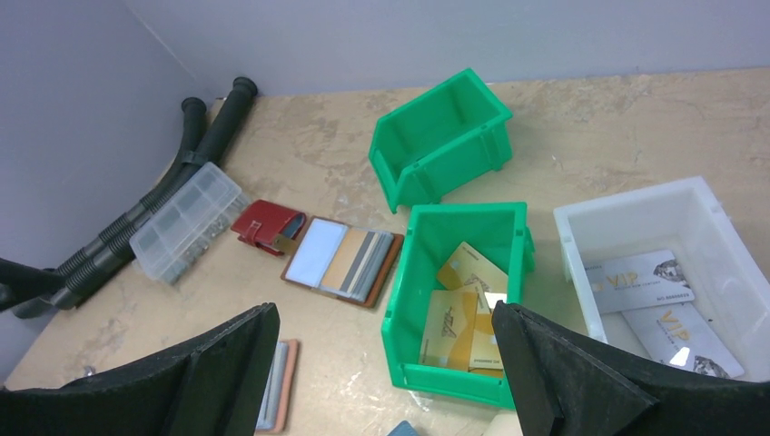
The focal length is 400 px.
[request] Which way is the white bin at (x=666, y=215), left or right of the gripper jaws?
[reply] Right
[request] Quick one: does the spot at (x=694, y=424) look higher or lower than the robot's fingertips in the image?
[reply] Lower
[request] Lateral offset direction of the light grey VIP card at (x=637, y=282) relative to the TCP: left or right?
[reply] Right
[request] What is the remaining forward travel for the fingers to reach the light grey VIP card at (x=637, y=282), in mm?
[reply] Around 130 millimeters
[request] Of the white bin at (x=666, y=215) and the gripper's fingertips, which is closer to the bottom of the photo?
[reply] The gripper's fingertips
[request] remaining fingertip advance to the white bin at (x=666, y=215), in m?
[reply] Around 0.160 meters
